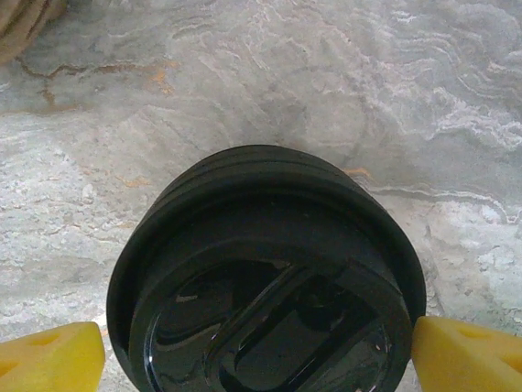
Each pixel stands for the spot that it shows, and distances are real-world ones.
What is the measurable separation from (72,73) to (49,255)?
88 millimetres

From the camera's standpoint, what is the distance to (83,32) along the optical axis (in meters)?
0.15

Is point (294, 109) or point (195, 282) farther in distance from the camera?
point (294, 109)

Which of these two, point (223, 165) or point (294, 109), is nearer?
point (223, 165)

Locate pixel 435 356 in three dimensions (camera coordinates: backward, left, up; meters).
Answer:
(-0.083, -0.041, -0.038)

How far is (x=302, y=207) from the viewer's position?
0.288ft

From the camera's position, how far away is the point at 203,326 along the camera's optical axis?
3.37 inches

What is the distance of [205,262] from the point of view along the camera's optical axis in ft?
0.26

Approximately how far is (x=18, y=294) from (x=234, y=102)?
0.480 feet

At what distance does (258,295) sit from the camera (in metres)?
0.08

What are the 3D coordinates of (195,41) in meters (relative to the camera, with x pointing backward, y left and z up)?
(-0.153, 0.028, 0.066)

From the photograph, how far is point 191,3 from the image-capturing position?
0.15 m

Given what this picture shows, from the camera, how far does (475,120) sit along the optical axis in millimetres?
156

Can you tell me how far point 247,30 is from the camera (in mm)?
152

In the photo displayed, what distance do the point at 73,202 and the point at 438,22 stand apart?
7.11 inches

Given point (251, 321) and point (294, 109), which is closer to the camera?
point (251, 321)

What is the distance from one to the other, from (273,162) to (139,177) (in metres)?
0.09
